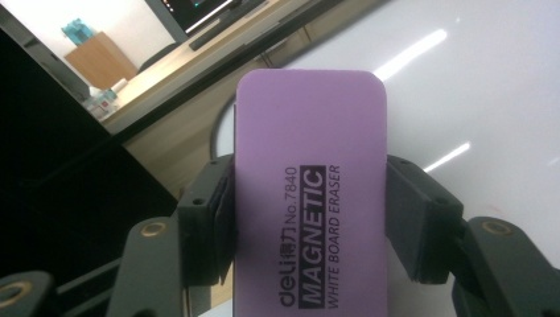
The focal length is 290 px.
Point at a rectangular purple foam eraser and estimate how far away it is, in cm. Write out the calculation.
Location: (309, 266)
Edges: (237, 193), (383, 193)
Size in pixels = 383 − 237 = 146 px
Actual size ≈ 4.5 cm
Depth = focal length × actual size / size in pixels = 290 × 4.5 / 146 = 8.9 cm
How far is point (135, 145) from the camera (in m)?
1.387
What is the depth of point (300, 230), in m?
0.087
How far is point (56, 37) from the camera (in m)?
3.764
